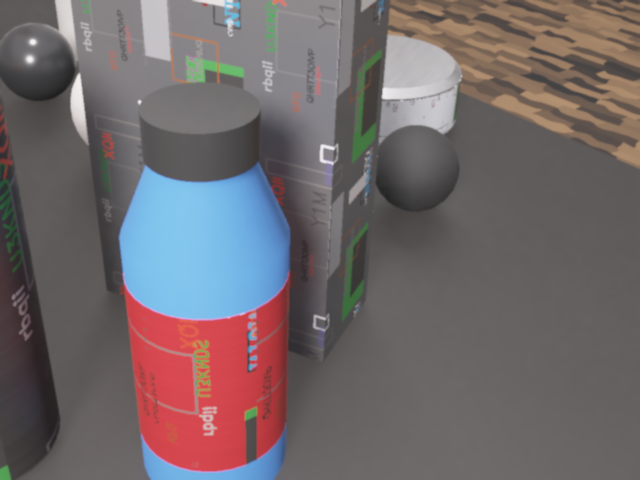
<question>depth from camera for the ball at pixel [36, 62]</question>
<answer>about 466 mm</answer>
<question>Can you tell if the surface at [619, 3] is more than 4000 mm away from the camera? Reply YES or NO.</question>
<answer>NO</answer>
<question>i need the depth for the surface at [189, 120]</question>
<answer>about 208 mm</answer>
